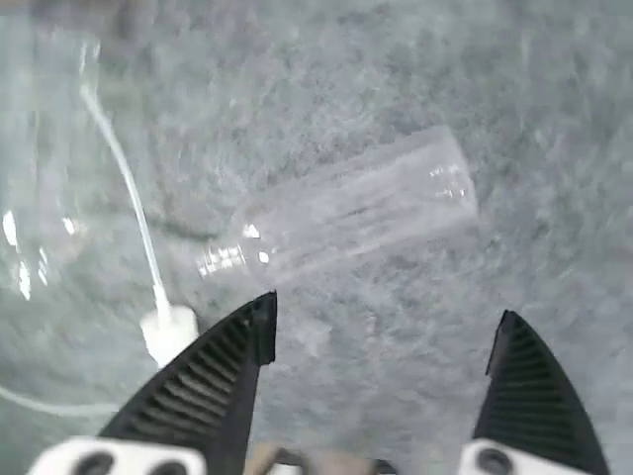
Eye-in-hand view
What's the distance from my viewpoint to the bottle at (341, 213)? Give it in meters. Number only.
0.200

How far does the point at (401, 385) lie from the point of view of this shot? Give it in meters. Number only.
0.225

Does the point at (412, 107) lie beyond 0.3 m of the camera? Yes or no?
no

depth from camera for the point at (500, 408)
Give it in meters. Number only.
0.088

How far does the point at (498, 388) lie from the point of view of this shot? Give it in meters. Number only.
0.094

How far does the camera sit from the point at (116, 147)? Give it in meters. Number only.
0.197

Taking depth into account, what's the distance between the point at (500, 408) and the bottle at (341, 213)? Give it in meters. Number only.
0.123

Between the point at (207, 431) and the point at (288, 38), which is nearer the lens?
point at (207, 431)

